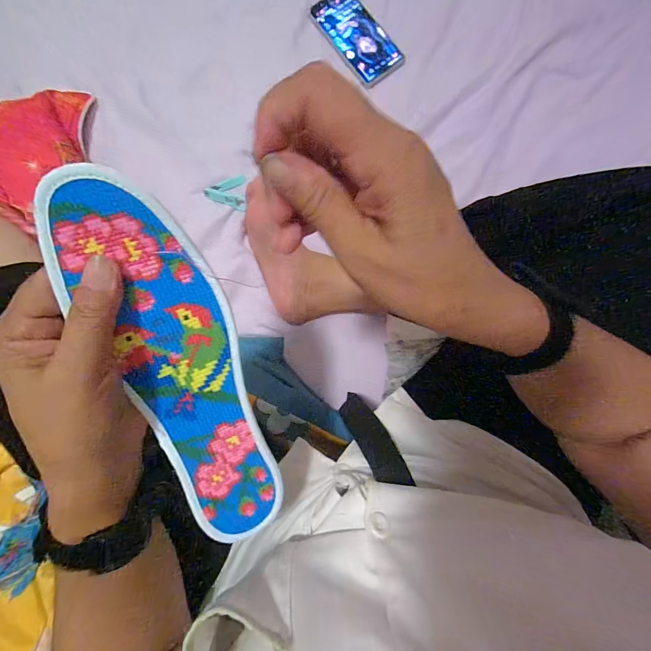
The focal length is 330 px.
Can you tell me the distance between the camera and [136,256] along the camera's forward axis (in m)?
0.169

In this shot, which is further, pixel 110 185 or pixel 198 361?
pixel 198 361

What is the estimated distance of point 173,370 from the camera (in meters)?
0.195

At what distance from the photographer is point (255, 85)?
0.493m

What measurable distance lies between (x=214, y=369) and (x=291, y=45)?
55.6 centimetres

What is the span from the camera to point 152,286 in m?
0.178

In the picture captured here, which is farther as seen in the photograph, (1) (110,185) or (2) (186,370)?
(2) (186,370)

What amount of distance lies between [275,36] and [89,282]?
0.566 metres

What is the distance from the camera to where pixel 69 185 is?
14.5cm

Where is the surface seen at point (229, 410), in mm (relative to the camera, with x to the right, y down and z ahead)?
(-63, 56, 216)

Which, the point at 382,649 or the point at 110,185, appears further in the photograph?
the point at 382,649

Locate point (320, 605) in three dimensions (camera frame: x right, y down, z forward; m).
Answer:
(-0.004, 0.162, 0.197)

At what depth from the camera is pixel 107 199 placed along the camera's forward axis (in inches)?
5.98

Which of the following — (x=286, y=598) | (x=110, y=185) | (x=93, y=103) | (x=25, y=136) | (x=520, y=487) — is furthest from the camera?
(x=93, y=103)

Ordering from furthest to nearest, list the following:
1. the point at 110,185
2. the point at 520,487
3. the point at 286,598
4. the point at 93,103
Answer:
the point at 93,103, the point at 520,487, the point at 286,598, the point at 110,185

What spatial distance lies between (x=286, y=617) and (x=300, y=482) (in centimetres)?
12.0

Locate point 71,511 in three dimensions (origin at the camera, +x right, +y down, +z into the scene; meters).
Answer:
(-0.134, 0.097, 0.172)

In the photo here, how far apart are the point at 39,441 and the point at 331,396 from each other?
36.6 centimetres

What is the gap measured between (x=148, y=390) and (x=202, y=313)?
0.182 feet

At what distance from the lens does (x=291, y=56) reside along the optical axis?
19.48 inches

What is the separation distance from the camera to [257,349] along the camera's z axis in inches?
18.63

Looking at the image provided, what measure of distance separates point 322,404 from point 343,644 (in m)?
0.290

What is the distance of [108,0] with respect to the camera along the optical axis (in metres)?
0.580
